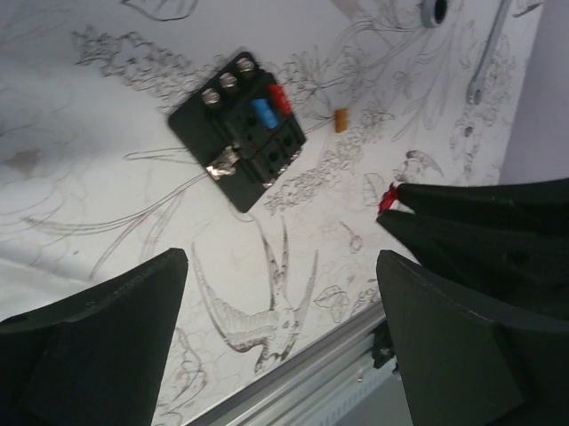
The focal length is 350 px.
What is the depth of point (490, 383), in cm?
6.8
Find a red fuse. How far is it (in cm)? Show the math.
Location: (277, 92)
Edges: (273, 84), (286, 114)
Size in pixels = sqrt((286 - 273)^2 + (114 - 84)^2) = 33 px
True size: about 1.9 cm
Distance from the camera = focal length * true size / size in pixels = 350 * 1.9 / 33 = 20.2 cm
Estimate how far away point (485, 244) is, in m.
0.17
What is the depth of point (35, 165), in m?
0.16
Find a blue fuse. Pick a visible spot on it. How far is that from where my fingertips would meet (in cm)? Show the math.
Where the fingertips would meet: pixel (270, 256), depth: about 15.0 cm
Blue fuse: pixel (261, 106), depth: about 20.4 cm
Forward = object depth - fingertip depth = 20.4 - 15.0 = 5.4 cm
Right of the fingertips: about -0.7 cm
Down from the fingertips: about -8.1 cm
Total distance = sqrt(forward^2 + right^2 + down^2) = sqrt(5.4^2 + (-0.7)^2 + (-8.1)^2) = 9.8 cm
